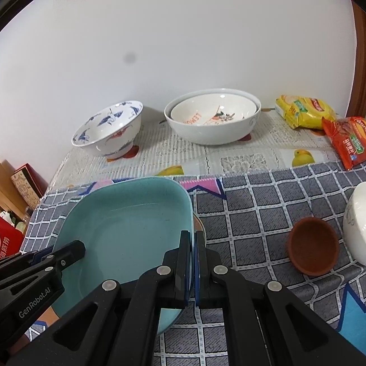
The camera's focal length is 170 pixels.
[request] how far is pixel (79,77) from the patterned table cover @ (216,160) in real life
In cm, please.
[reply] 34.1
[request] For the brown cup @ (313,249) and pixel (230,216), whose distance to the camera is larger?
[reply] pixel (230,216)
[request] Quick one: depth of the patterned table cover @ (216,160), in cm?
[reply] 25.8
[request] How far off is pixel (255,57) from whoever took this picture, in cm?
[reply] 28.6
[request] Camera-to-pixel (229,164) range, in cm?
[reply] 24.8
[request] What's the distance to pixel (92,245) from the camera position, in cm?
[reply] 15.2
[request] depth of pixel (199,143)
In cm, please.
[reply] 27.2
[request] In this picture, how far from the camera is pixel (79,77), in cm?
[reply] 27.7
